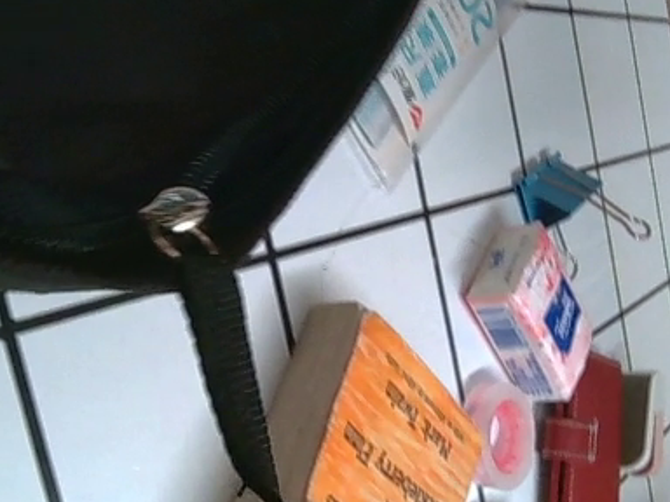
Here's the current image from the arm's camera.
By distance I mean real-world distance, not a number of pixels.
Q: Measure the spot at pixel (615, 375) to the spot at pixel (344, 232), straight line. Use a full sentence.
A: A string stretched from the spot at pixel (615, 375) to the spot at pixel (344, 232) would measure 22.9 centimetres.
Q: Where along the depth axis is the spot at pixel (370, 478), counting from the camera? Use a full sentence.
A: The camera sees the spot at pixel (370, 478) at a depth of 24.1 centimetres.
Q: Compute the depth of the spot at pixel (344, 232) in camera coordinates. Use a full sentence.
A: The spot at pixel (344, 232) lies at roughly 28.1 centimetres from the camera.
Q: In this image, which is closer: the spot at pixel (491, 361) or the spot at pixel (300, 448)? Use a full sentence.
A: Depth-wise, of the spot at pixel (491, 361) and the spot at pixel (300, 448), the nearer is the spot at pixel (300, 448).
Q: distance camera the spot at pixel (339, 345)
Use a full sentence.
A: In this image, the depth of the spot at pixel (339, 345) is roughly 24.1 centimetres.
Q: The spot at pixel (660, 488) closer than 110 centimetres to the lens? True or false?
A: true
